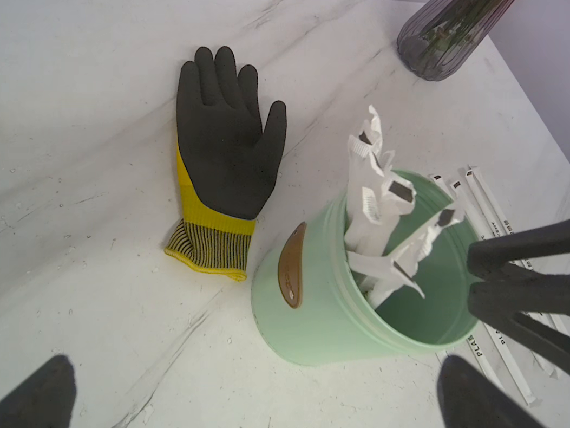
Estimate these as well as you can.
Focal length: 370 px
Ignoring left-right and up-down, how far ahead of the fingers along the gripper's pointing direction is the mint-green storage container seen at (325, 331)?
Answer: 9.9 cm
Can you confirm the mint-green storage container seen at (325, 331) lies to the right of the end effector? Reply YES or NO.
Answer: YES
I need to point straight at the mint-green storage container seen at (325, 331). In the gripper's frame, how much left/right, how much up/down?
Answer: right by 4.0 cm, down by 9.9 cm
